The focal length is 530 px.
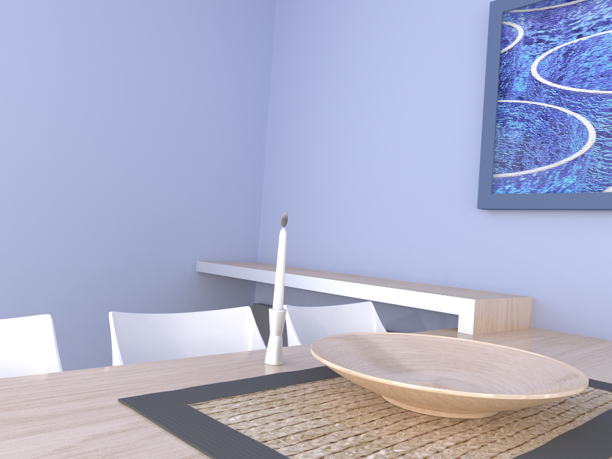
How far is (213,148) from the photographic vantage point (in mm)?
3230

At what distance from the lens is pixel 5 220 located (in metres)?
2.47

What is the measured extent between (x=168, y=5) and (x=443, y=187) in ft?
6.07

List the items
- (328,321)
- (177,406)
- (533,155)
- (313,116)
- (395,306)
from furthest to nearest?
(313,116) → (395,306) → (533,155) → (328,321) → (177,406)

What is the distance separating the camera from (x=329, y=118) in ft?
10.1

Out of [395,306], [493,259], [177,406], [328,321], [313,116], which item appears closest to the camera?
[177,406]

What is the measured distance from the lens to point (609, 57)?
6.35 feet

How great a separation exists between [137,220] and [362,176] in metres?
1.26

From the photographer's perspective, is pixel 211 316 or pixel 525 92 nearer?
pixel 211 316

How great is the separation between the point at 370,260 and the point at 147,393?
1970mm

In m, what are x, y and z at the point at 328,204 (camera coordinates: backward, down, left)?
(-3.04, -0.15, -0.13)

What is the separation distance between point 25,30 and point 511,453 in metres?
2.69

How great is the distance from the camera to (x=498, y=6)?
2.27m

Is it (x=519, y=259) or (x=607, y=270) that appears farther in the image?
(x=519, y=259)

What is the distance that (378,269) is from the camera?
9.01ft

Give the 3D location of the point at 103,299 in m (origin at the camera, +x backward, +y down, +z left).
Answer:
(-2.80, 0.37, 1.07)

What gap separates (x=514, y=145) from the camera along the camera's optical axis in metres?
2.18

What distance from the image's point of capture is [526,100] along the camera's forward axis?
2157mm

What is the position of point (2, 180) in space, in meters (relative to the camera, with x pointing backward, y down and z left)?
(-2.46, -0.23, 1.41)

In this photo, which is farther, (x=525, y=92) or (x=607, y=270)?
(x=525, y=92)

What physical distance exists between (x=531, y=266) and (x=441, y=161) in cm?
65

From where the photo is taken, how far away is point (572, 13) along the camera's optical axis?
6.71 ft

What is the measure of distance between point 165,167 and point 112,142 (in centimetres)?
33
